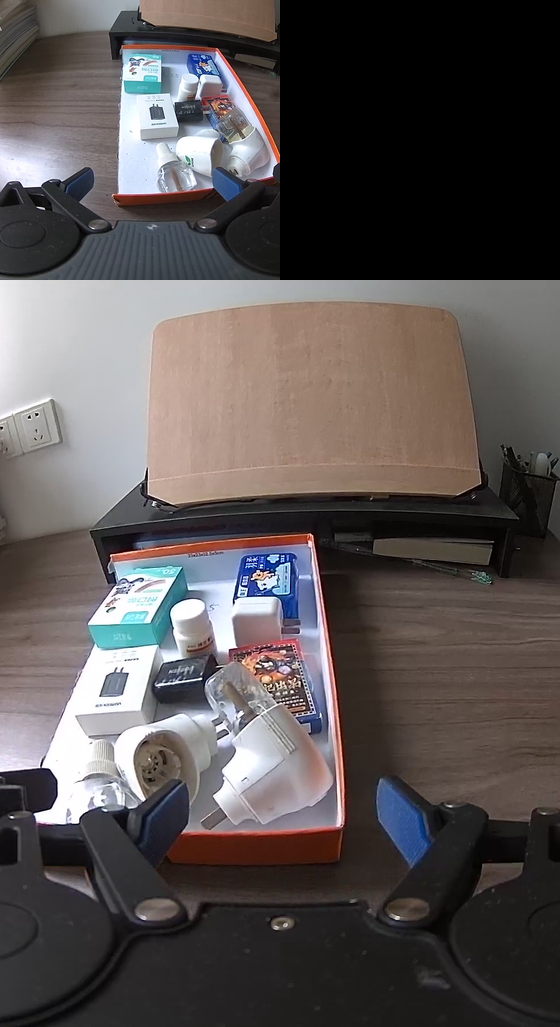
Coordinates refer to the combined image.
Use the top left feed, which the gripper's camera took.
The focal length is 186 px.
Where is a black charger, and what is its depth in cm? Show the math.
Position in the image: (189, 111)
Edge pixels: (175, 112), (202, 110)
Span in pixels = sqrt((202 - 175)**2 + (112 - 110)**2) = 27 px
Real span ~ 4.4 cm
Depth = focal length * real span / span in pixels = 186 * 4.4 / 27 = 30.3 cm
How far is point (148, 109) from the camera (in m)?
0.29
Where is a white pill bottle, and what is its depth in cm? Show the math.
Position in the image: (188, 86)
Edge pixels: (186, 100), (190, 73)
Span in pixels = sqrt((190 - 186)**2 + (100 - 73)**2) = 27 px
Real span ~ 4.7 cm
Depth = focal length * real span / span in pixels = 186 * 4.7 / 27 = 32.4 cm
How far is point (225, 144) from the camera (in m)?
0.28
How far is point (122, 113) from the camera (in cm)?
32.2
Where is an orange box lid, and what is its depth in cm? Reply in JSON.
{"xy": [257, 111], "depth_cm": 27.2}
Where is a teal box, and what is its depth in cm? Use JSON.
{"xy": [143, 73], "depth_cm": 34.2}
